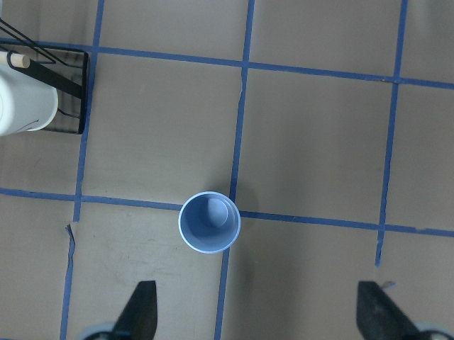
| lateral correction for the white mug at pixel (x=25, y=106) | Left. |
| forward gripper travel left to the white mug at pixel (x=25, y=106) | 23.8 cm. |
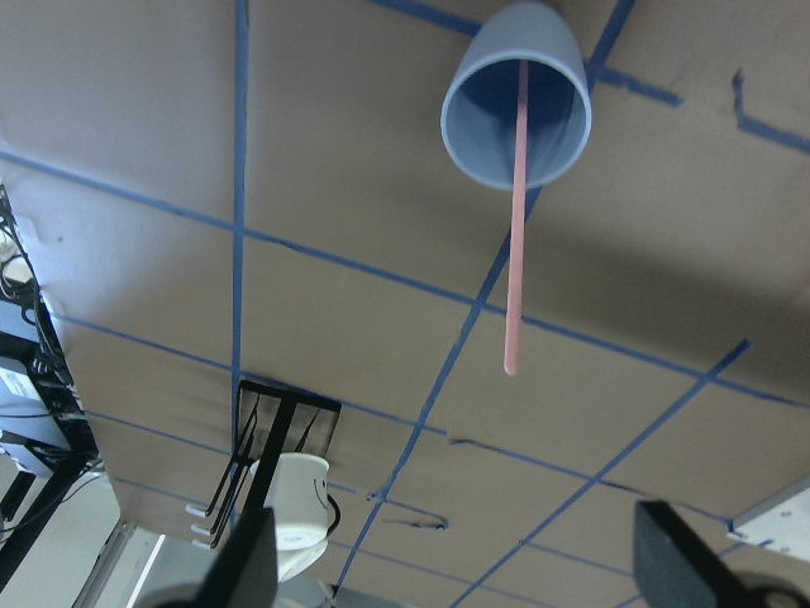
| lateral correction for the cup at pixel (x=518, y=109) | Right. |
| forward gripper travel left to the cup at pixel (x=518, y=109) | 20.1 cm. |
